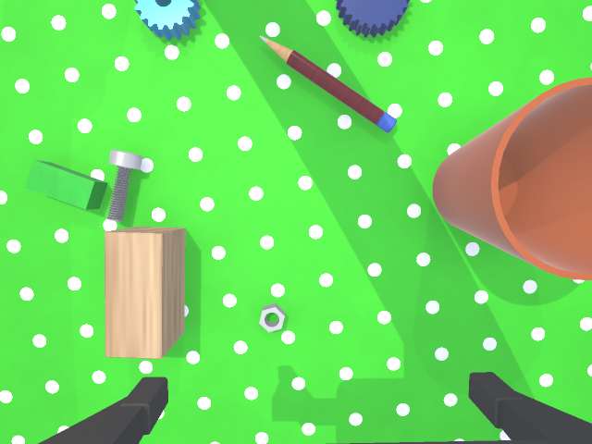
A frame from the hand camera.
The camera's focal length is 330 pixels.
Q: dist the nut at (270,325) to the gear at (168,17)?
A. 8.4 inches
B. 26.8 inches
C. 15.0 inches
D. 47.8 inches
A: A. 8.4 inches
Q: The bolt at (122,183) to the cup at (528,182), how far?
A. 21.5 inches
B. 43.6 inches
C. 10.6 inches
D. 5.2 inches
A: C. 10.6 inches
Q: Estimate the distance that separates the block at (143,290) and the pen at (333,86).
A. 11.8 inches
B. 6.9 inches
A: B. 6.9 inches
